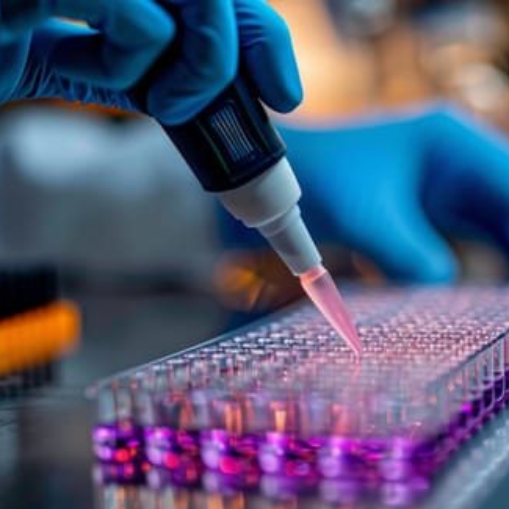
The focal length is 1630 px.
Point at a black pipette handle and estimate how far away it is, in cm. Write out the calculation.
Pixel: (229, 138)
Endpoints: (194, 173), (262, 107)
Size in pixels = √((262 - 194)² + (173 - 107)²) = 95 px
Actual size ≈ 2.2 cm
Distance = focal length · actual size / size in pixels = 1630 · 2.2 / 95 = 37.7 cm
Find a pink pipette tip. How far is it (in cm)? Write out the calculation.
Pixel: (331, 304)
Endpoints: (309, 270), (360, 356)
Size in pixels = √((360 - 309)² + (356 - 270)²) = 100 px
Actual size ≈ 2.5 cm
Distance = focal length · actual size / size in pixels = 1630 · 2.5 / 100 = 40.8 cm
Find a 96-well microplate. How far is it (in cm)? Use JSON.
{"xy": [329, 389], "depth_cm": 35.4}
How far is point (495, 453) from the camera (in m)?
0.360
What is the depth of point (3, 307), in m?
0.494
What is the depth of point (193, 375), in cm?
37.5
